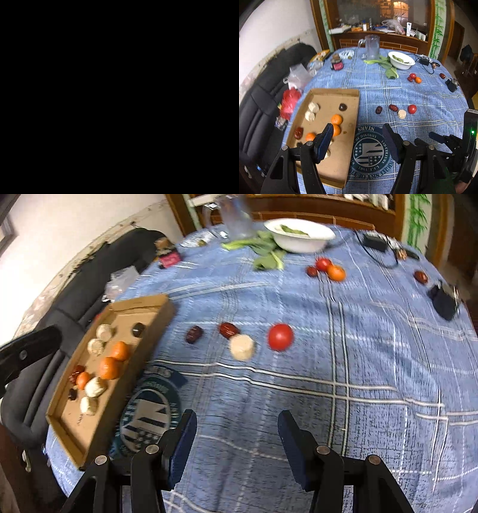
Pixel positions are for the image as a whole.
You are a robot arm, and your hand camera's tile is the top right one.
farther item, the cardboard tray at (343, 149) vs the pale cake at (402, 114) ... the pale cake
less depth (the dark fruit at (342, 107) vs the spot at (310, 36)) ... the dark fruit at (342, 107)
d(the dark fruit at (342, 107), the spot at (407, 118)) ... 213 mm
